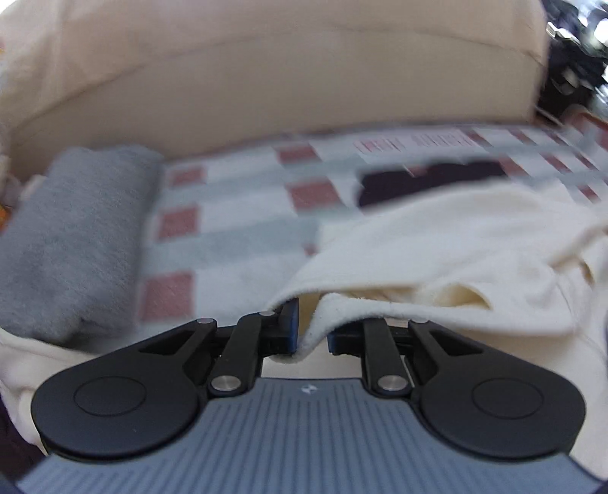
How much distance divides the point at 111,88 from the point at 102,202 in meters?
0.247

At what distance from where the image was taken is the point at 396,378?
0.063 m

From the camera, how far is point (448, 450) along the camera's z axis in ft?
0.125

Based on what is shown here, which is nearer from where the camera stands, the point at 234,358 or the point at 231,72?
the point at 234,358

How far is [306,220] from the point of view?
0.361 m

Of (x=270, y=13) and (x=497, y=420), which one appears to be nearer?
(x=497, y=420)

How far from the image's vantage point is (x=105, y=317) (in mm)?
223

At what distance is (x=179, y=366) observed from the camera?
6.4 centimetres

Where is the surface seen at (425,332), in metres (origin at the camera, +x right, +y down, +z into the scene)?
(0.039, 0.030, 0.086)

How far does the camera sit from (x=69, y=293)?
203 mm

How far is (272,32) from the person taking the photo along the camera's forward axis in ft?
1.198

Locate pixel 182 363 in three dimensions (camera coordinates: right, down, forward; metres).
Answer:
(-0.034, 0.032, 0.066)

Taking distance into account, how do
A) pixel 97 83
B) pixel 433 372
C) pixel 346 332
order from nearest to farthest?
pixel 433 372, pixel 346 332, pixel 97 83

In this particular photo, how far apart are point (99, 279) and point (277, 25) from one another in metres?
0.447

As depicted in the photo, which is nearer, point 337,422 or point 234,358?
point 337,422

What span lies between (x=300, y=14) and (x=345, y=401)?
0.508 meters

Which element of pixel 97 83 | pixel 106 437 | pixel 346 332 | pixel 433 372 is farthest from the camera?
pixel 97 83

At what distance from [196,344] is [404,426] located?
2.44 inches

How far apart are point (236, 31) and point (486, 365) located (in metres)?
0.506

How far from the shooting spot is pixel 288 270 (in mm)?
312

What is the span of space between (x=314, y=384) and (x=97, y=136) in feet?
1.869

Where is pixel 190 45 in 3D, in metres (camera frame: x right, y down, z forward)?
(-0.195, -0.327, 0.349)

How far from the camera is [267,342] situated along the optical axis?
0.094m
